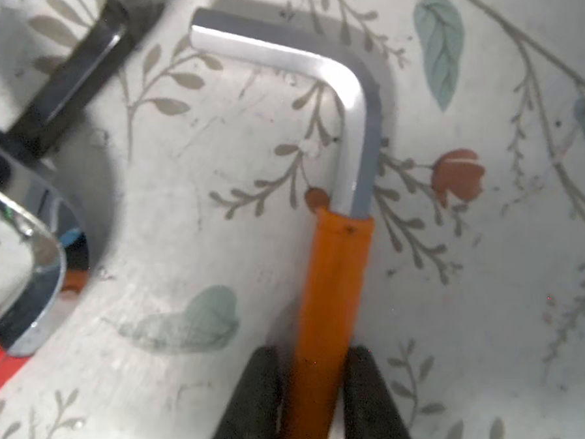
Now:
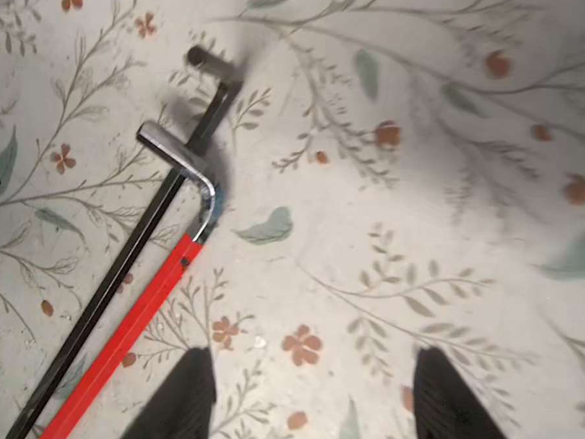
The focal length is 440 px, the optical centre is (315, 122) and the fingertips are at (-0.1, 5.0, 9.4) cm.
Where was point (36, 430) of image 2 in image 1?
out of view
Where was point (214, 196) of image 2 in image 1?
[69, 247]
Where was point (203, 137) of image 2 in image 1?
[56, 116]
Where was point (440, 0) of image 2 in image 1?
out of view
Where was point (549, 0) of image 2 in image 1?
out of view
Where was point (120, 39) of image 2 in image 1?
out of view
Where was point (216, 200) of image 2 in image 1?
[74, 255]
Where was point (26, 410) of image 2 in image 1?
out of view
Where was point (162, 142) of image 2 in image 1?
out of view
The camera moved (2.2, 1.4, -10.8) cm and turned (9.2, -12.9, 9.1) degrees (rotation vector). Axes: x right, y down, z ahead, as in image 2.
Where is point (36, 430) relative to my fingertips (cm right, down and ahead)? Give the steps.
Match in image 1: out of view, so can't triangulate
Depth: about 21.4 cm
Right of the camera: about -13.6 cm
Down from the camera: about 14.1 cm
Offset = (right, down, depth) - fingertips = (-13.6, 14.1, 21.4) - (-0.1, 5.0, 9.4) = (-13.5, 9.1, 12.0) cm
Between the fingers? no
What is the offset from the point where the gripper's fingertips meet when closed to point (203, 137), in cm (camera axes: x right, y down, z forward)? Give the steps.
Match in image 1: (56, 116)
Lens distortion: small
With the camera's turn undone = (56, 116) rotated by (-9.2, 12.9, -9.1) degrees = (180, 215)
Disparity in y = 215 - 137 = 78 px
Pixels from centre = 215 - 122 = 93 px
Depth = (focal length * move down - pixels from centre * move ahead) / disparity = (440 * 1.4 - 93 * (-10.8)) / 78 = (616 - (-1004.4)) / 78 = 1620.4 / 78 = 20.8 cm
Right of the camera = (x - centre x) * depth / focal length = (203 - 315) * 20.8 / 440 = -5.3 cm
Down from the camera = (y - centre y) * depth / focal length = (137 - 122) * 20.8 / 440 = 0.7 cm
Offset = (right, down, depth) - fingertips = (-5.3, 0.7, 20.8) - (-0.1, 5.0, 9.4) = (-5.2, -4.3, 11.4) cm
Between the fingers? no
